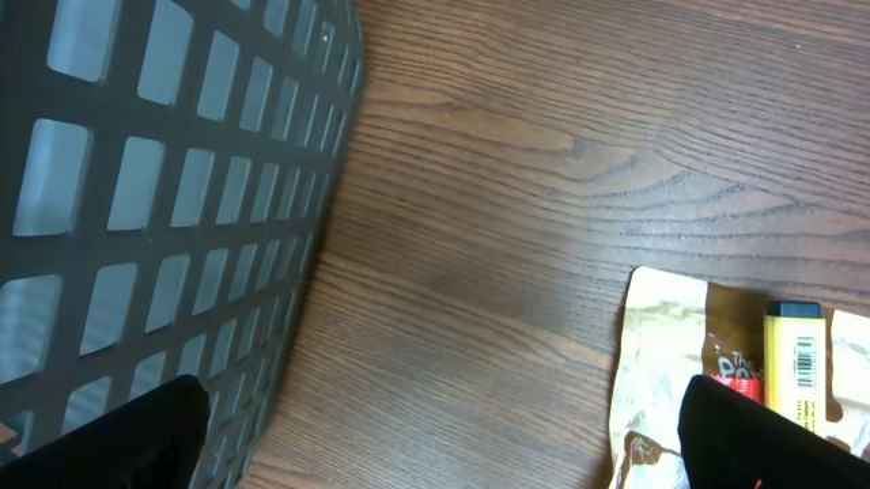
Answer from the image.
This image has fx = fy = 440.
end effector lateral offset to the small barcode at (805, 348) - 18.6 centimetres right
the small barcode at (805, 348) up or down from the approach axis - down
